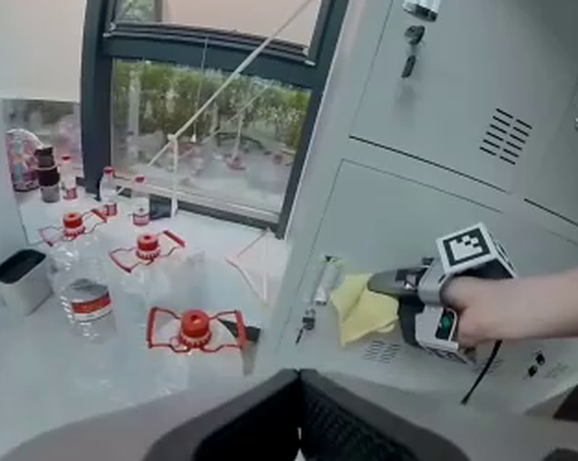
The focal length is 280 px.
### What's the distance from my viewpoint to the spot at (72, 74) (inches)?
38.9

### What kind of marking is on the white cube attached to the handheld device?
It has a black and white square marker pattern, like a printed tracking tag.

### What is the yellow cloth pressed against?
The yellow cloth is against the front of a pale grey locker door.

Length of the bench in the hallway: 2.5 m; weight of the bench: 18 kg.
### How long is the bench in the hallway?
The bench in the hallway is 2.5 m long.

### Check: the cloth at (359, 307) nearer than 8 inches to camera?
No.

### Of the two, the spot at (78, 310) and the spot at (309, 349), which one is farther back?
spot at (78, 310)

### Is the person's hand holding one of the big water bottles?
No, it isn't.

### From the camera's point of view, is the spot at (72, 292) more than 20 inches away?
Yes.

